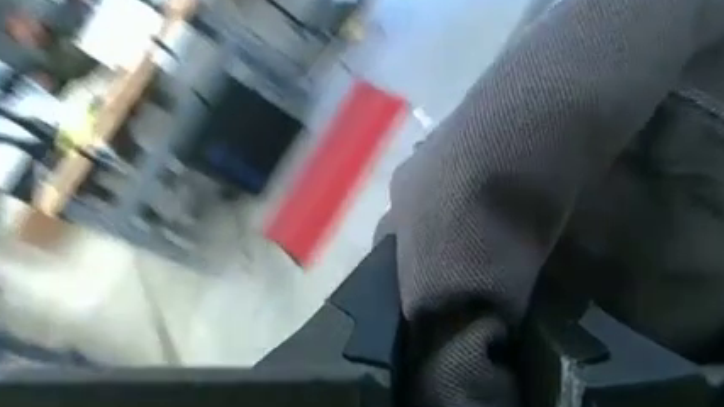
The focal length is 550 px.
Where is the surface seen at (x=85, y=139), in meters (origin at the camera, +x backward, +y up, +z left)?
(-2.518, 0.289, 1.245)

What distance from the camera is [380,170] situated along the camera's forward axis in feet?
7.226

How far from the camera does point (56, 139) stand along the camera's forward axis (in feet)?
9.196

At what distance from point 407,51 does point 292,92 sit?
87.3 cm

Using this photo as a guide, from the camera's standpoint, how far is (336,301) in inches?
3.06

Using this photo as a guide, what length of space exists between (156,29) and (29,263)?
1.797 meters

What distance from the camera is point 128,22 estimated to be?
100.79 inches

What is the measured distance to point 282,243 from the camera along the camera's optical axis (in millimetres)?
2485

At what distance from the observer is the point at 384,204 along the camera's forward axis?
2.103 meters

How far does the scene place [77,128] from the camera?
2.635 m

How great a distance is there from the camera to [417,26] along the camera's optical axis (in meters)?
2.512

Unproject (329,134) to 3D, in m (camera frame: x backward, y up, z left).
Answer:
(-2.590, 0.326, 0.150)

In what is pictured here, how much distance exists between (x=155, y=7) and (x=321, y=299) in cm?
164.7

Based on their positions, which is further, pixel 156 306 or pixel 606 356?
pixel 156 306

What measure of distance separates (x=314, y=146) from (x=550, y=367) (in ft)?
8.630

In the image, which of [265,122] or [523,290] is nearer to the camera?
[523,290]

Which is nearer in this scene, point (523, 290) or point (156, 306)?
point (523, 290)
